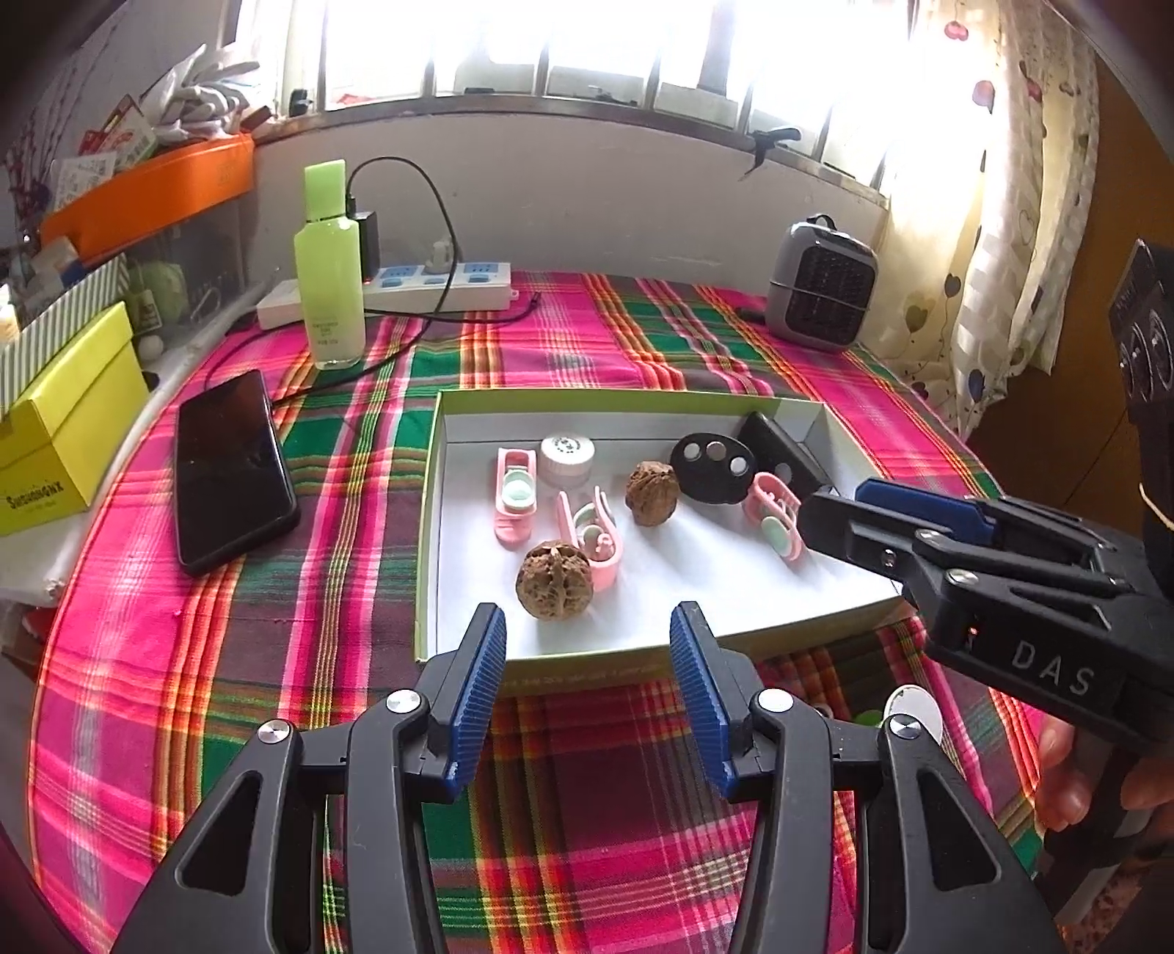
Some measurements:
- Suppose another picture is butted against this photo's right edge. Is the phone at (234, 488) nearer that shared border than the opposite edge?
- no
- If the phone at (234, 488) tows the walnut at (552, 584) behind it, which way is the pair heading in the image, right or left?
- left
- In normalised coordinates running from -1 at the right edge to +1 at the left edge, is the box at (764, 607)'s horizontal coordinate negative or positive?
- negative
